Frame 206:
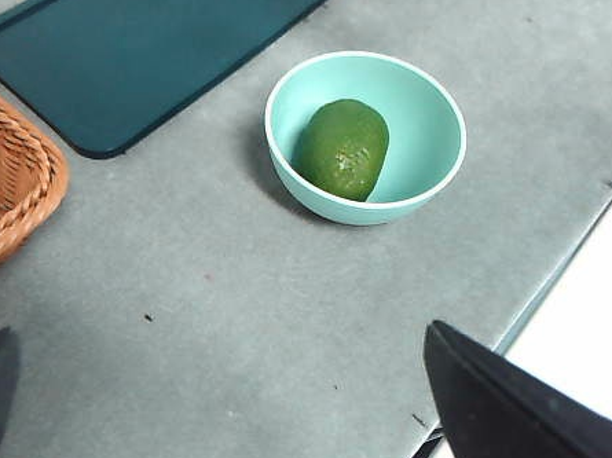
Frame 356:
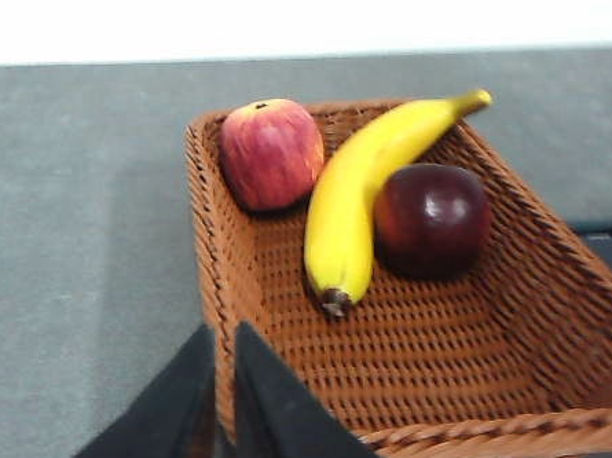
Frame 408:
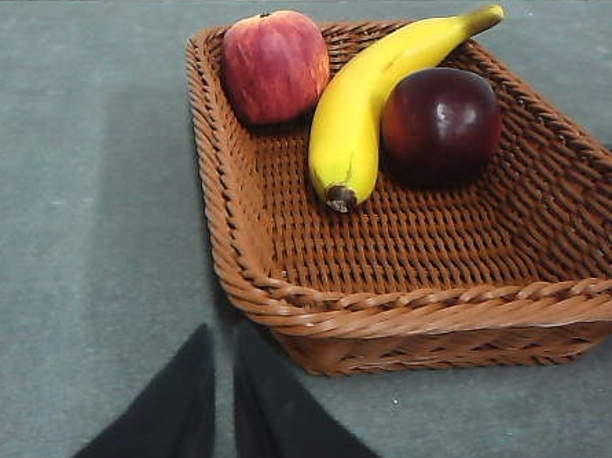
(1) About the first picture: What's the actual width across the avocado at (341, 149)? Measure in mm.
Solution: 52 mm
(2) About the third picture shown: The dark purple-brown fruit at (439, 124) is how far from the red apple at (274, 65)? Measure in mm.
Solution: 105 mm
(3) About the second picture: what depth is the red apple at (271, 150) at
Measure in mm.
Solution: 396 mm
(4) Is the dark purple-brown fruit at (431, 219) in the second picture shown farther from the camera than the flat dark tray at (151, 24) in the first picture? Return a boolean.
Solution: False
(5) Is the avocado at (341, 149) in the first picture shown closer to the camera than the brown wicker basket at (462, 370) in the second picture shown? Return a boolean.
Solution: False
